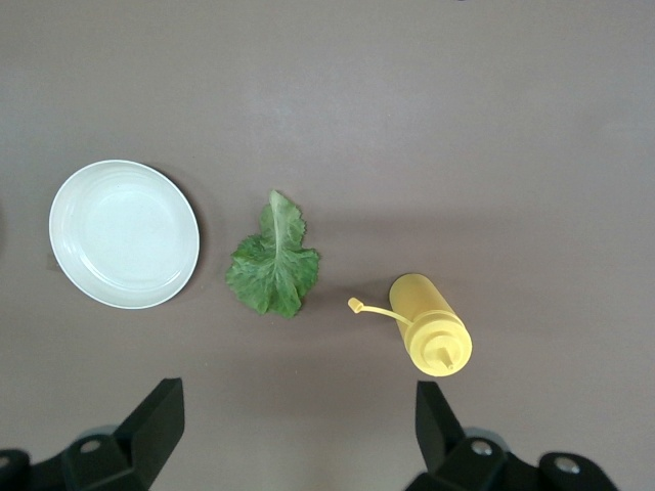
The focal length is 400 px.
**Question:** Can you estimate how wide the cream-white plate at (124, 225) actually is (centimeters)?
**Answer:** 19.8 cm

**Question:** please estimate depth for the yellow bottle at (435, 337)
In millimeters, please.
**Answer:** 382 mm

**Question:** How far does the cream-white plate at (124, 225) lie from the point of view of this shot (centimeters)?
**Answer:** 53.3 cm

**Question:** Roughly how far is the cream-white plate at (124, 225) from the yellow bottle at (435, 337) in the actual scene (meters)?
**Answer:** 0.425 m

